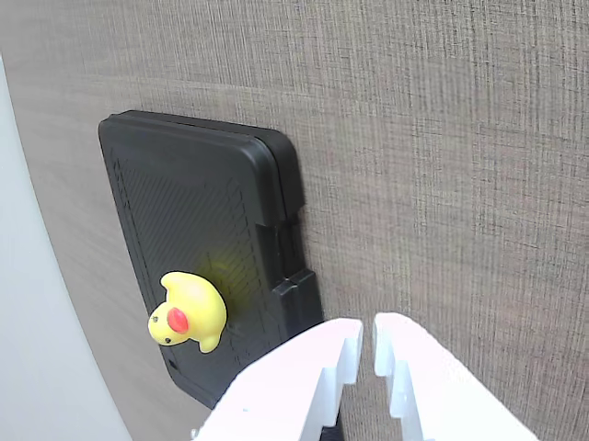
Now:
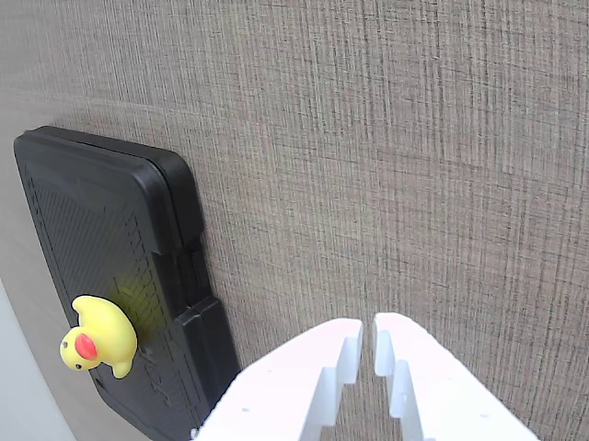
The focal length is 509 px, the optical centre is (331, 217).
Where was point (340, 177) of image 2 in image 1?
[446, 150]
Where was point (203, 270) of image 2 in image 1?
[301, 244]
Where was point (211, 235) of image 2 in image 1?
[310, 210]
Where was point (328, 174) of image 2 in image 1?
[434, 147]
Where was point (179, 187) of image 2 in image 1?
[284, 163]
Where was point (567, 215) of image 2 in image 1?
out of view
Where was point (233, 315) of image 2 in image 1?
[325, 289]
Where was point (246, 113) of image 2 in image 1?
[356, 93]
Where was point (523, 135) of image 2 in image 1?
out of view
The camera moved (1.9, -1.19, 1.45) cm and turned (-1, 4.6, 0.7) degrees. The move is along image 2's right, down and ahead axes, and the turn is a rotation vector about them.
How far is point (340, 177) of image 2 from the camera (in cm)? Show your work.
In image 1: (446, 150)
Lens distortion: small
Corrected for the turn = (446, 150) rotated by (1, -4.6, -0.7) degrees = (403, 141)
Parallax in x = 403 − 340 = 63 px
Pixels from centre = 403 − 331 = 72 px
Depth = (focal length × move right − pixels from centre × move ahead) / parallax = (509 × 1.9 − 72 × 1.45) / 63 = (967.1 − 104.4) / 63 = 862.7 / 63 = 13.7 cm
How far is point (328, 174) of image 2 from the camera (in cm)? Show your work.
In image 1: (434, 147)
Lens distortion: small
Corrected for the turn = (434, 147) rotated by (1, -4.6, -0.7) degrees = (391, 138)
Parallax in x = 391 − 328 = 63 px
Pixels from centre = 391 − 331 = 60 px
Depth = (focal length × move right − pixels from centre × move ahead) / parallax = (509 × 1.9 − 60 × 1.45) / 63 = (967.1 − 87) / 63 = 880.1 / 63 = 14.0 cm
